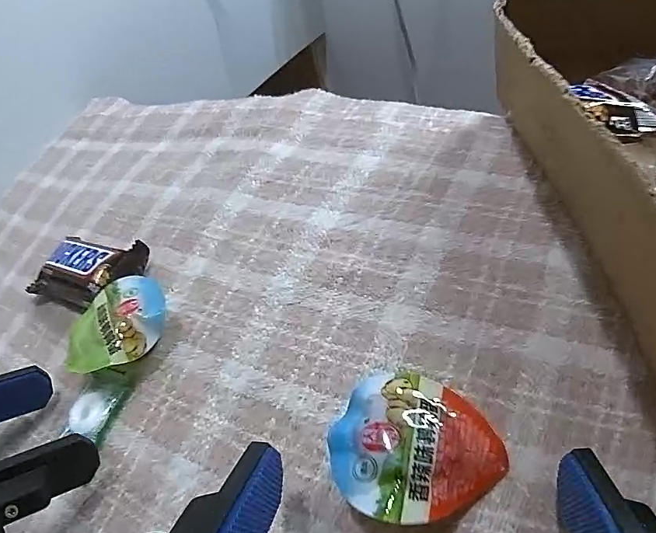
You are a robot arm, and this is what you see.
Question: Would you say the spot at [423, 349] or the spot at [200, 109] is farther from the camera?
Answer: spot at [200, 109]

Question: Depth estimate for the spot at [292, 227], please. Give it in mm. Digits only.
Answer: 196

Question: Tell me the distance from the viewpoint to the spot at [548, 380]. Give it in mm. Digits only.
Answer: 127

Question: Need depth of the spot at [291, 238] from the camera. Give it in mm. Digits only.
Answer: 192

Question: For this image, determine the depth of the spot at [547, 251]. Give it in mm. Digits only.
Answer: 157

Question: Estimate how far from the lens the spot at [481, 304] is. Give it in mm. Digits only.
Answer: 150

